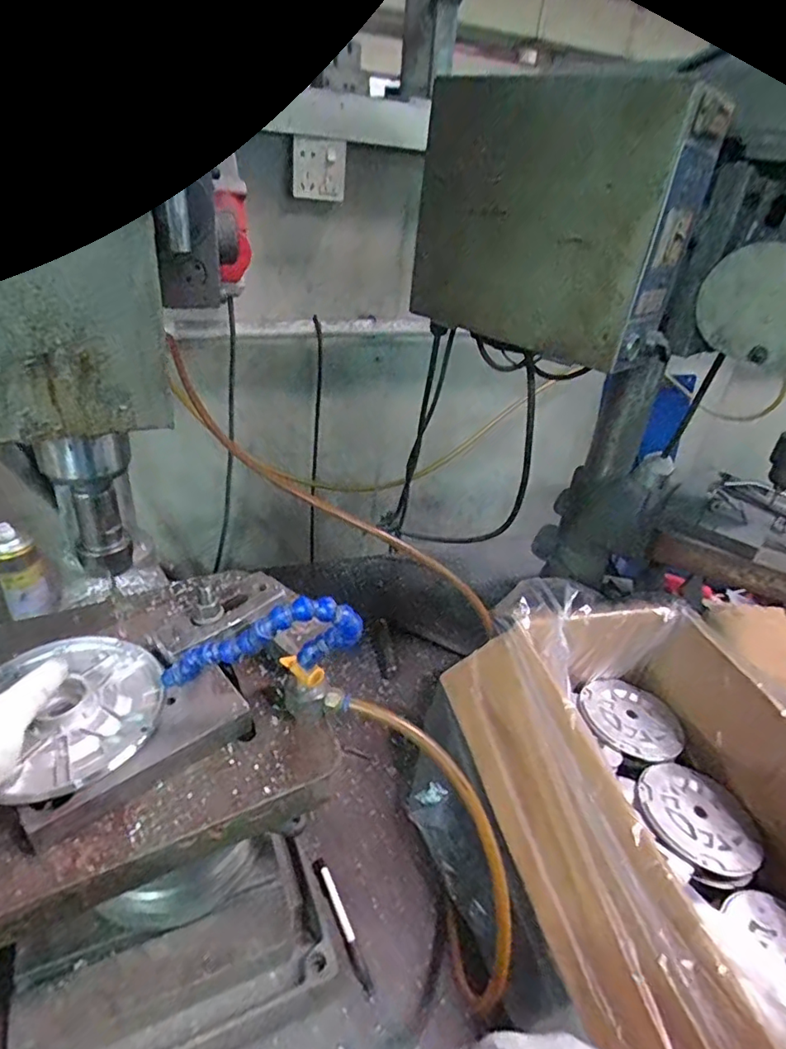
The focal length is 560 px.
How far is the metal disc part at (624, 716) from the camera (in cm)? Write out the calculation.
Edge pixels: (579, 692), (683, 750)
Real size ≈ 16.4 cm
Apparent size = √((683 - 579)² + (750 - 692)²) = 119 px
Distance from the camera = focal length · real size / apparent size = 560 · 16.4 / 119 = 77.2 cm
